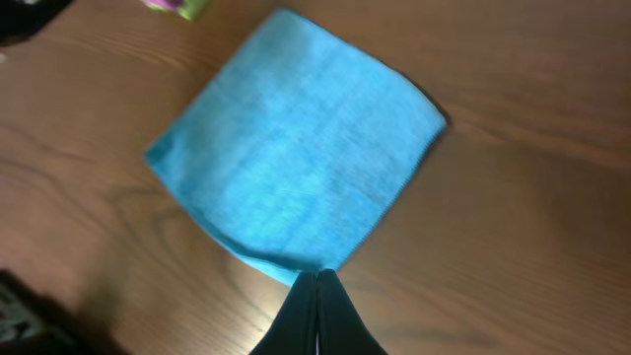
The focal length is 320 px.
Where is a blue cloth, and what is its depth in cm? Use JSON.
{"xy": [286, 158], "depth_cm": 38.7}
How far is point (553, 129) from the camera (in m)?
0.308
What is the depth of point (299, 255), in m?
0.347
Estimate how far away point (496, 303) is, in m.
0.281
